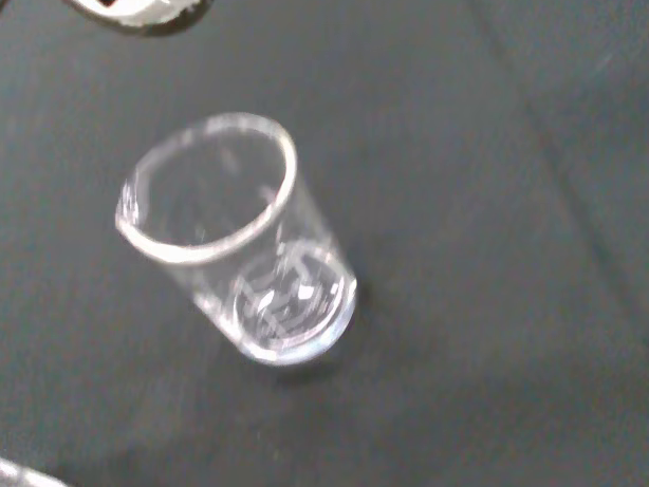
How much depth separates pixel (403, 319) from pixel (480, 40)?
~3.6 in
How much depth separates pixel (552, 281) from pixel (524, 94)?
~2.6 in
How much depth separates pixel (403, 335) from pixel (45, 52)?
~8.5 in
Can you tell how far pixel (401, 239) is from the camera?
~12.5 in
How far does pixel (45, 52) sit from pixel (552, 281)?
~16.4 in
